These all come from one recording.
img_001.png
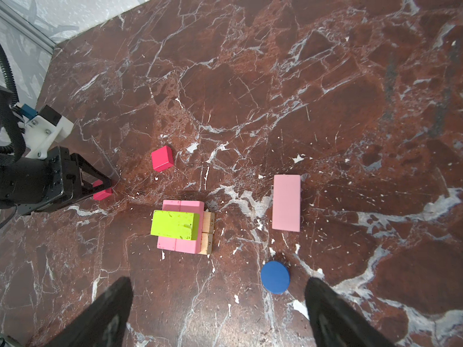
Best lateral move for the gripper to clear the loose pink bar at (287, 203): left.
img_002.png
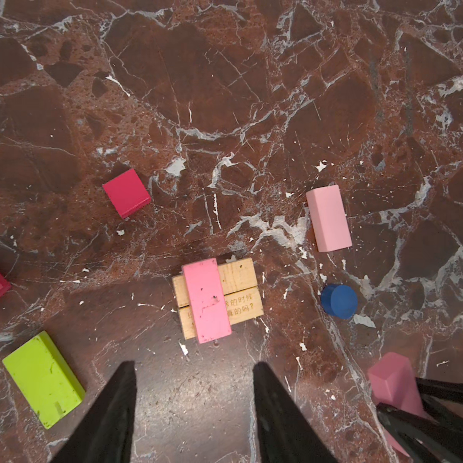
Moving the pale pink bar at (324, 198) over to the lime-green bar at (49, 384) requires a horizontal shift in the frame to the left.
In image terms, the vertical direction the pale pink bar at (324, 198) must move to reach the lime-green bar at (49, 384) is down.
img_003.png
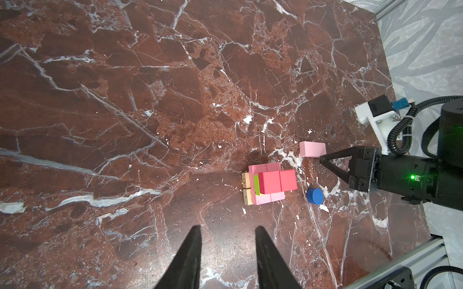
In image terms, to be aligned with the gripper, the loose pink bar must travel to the left.
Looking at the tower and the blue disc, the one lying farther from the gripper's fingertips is the blue disc.
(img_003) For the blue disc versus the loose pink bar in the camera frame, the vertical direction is down.
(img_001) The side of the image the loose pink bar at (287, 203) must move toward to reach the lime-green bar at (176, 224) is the left.
